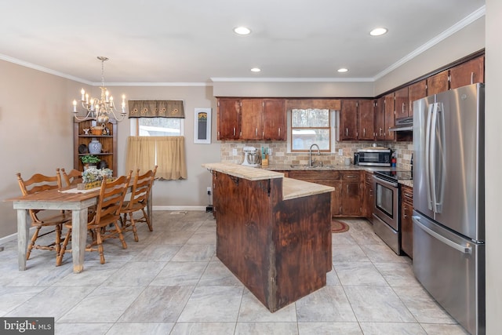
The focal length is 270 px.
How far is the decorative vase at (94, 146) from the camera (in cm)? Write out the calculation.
Edge pixels: (94, 137), (94, 154)
Actual span ≈ 31.0 cm
Apparent span = 154 - 137 = 17 px
Distance = focal length · actual span / apparent span = 270 · 31.0 / 17 = 492.4 cm
